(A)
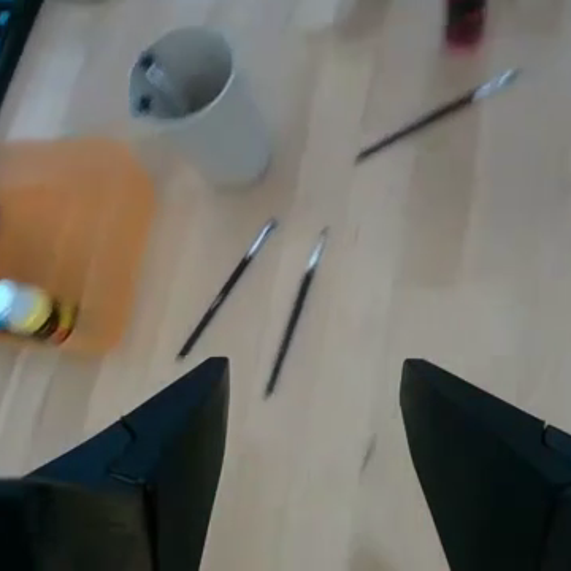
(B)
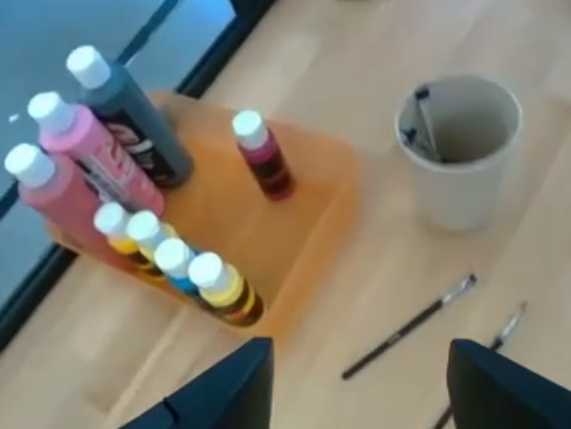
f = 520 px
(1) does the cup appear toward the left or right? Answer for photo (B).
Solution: right
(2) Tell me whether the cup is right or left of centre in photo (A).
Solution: left
